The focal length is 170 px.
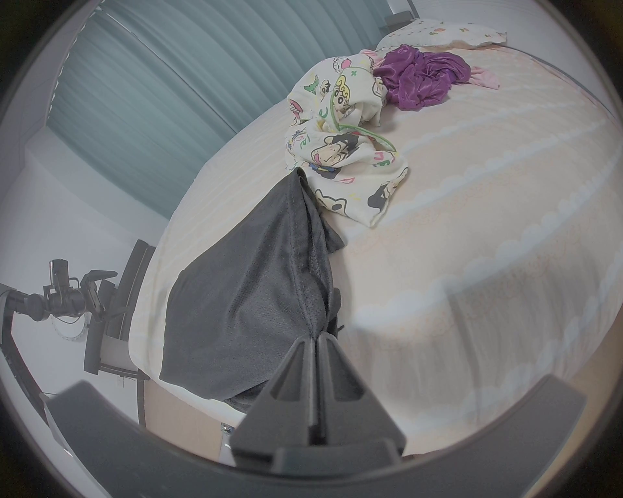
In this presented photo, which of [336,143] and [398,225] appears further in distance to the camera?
[336,143]

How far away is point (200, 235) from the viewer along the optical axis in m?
0.360

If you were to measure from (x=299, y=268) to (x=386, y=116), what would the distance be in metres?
0.275

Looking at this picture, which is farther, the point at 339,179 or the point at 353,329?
the point at 339,179

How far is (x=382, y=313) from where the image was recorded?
0.345 feet

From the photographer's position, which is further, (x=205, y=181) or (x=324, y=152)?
(x=205, y=181)

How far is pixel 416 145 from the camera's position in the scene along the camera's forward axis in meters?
0.156

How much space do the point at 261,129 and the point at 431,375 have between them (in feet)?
2.725

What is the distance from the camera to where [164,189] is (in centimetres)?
159.0

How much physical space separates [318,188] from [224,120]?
5.408 ft

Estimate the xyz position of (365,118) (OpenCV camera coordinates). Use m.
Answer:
(0.072, -0.177, 0.185)

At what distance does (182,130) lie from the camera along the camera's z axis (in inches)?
44.27

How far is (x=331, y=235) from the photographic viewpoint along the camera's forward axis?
142 mm

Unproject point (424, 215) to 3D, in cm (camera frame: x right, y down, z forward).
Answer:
(9.2, -2.8, 12.0)

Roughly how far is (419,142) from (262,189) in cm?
25.2

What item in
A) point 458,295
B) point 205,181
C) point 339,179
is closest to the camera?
point 458,295

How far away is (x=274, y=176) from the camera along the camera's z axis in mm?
289

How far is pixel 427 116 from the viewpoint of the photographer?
0.167 meters

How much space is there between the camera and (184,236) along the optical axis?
0.446 metres

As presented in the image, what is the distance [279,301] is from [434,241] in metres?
0.127

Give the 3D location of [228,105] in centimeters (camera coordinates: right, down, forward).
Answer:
(-69.8, -120.9, 104.4)

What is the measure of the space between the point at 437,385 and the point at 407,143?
233 mm

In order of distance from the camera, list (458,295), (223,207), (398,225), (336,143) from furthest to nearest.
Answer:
(223,207) > (336,143) > (398,225) > (458,295)
